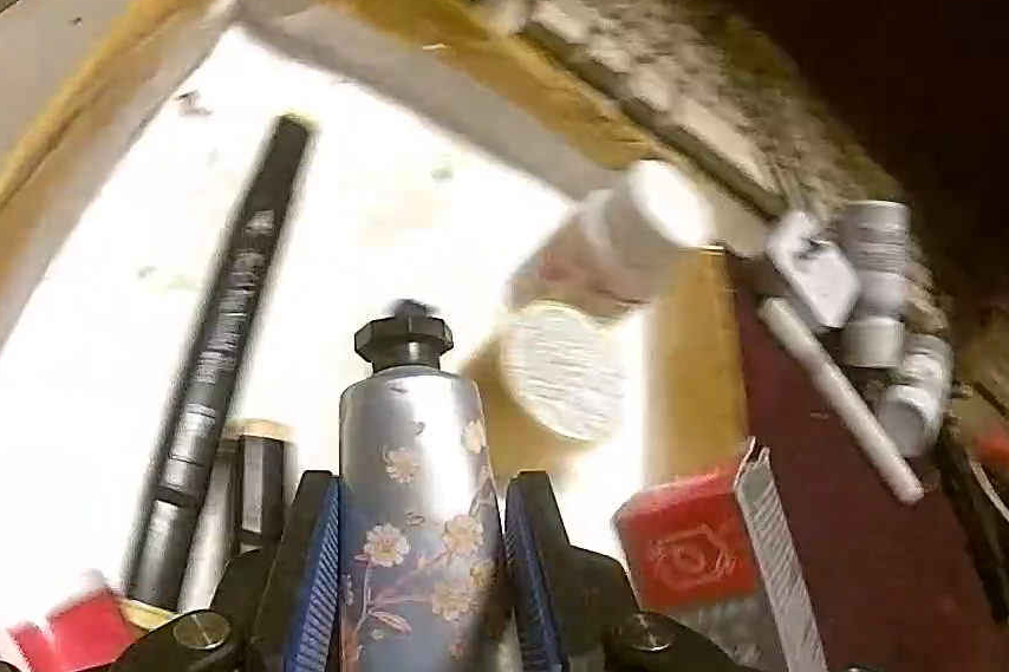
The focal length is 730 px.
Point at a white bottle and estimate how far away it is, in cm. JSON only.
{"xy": [620, 242], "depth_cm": 19.3}
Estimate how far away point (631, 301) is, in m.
0.20
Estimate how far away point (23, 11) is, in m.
1.03
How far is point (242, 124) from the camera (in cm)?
20.4
